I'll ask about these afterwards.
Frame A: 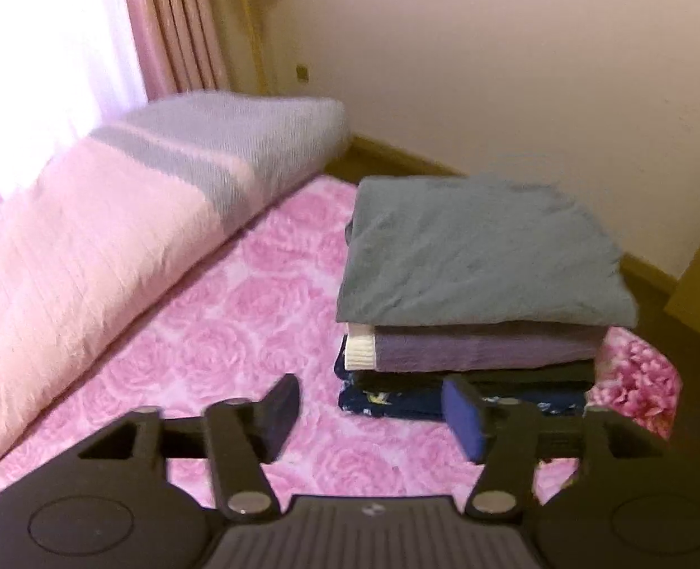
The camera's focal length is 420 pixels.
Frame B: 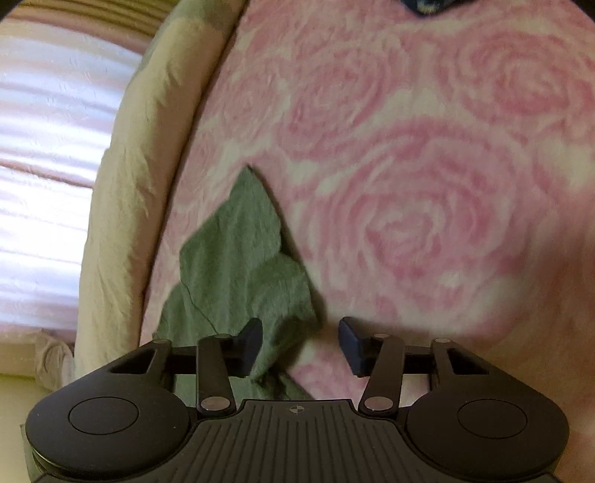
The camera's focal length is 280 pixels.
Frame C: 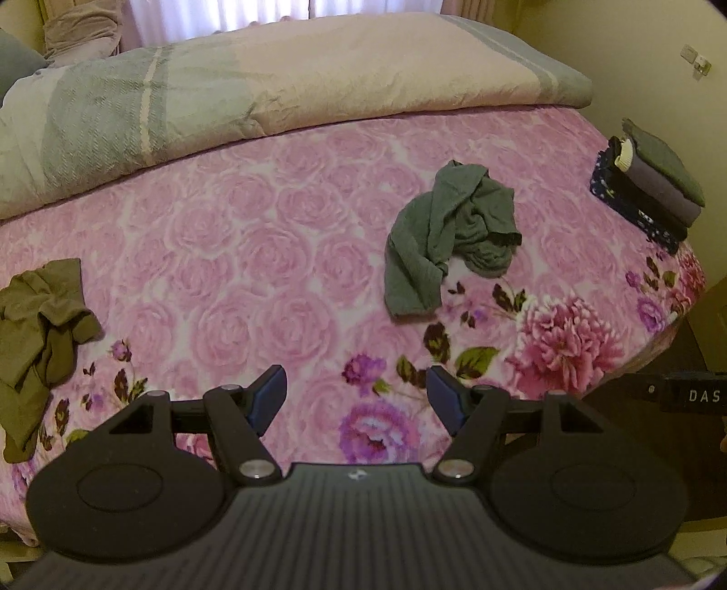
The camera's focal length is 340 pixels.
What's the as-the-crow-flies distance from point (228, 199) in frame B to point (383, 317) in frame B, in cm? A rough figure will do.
20
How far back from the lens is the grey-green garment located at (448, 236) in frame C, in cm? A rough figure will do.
53
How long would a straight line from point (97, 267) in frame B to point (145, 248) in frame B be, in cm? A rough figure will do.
13
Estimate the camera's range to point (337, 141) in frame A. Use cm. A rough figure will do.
90
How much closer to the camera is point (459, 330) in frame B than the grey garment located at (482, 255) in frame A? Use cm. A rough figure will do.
32
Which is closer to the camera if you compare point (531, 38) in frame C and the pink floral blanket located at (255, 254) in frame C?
pink floral blanket located at (255, 254) in frame C
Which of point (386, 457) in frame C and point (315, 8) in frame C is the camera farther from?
point (315, 8) in frame C
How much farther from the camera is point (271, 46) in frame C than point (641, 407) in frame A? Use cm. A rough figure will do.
29
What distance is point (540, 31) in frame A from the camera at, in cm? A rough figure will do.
107
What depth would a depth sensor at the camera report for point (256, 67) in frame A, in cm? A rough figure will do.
191
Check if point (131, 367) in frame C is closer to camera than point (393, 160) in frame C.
Yes.
